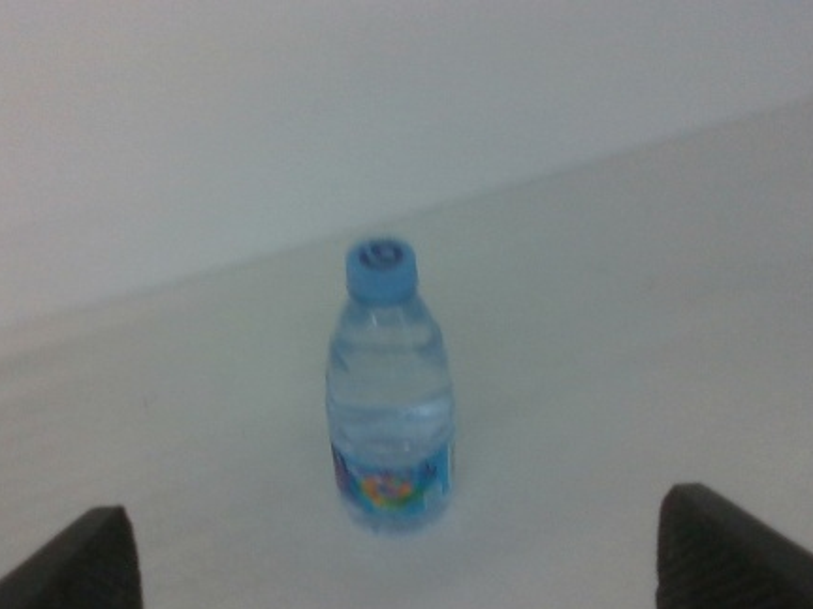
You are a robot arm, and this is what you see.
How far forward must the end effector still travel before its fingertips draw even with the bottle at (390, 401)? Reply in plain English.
Depth-wise, along the approach, the bottle at (390, 401) lies in front of the fingers by 27.6 centimeters.
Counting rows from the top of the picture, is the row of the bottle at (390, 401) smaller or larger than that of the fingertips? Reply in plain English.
The row number is smaller for the bottle at (390, 401).
